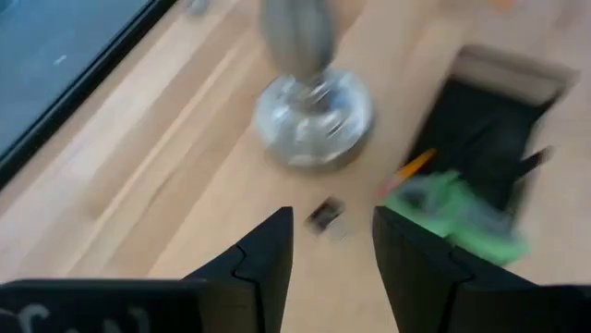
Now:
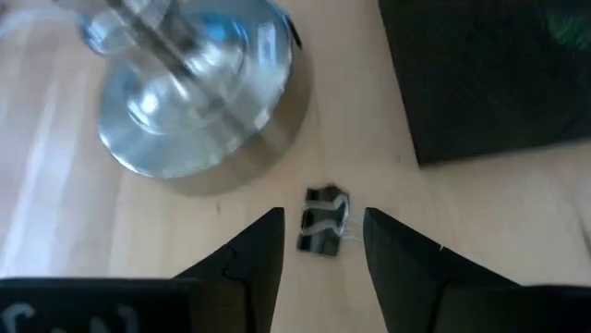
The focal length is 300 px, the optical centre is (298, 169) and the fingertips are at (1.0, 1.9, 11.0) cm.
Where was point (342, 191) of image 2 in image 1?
[343, 205]
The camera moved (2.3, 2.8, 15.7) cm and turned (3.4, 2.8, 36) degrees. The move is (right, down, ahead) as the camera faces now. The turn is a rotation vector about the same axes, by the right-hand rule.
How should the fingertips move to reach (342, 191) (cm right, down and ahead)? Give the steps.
In image 1: (343, 205)
Lens distortion: too large to triangulate
Estimated depth: about 15.2 cm
Right of the camera = (x - centre x) * depth / focal length = (342 - 298) * 15.2 / 300 = 2.2 cm
Down from the camera = (y - centre y) * depth / focal length = (191 - 169) * 15.2 / 300 = 1.1 cm
Offset = (right, down, depth) - fingertips = (2.2, 1.1, 15.2) - (1.0, 1.9, 11.0) = (1.2, -0.8, 4.2) cm
Would the fingertips close on that exact spot? no
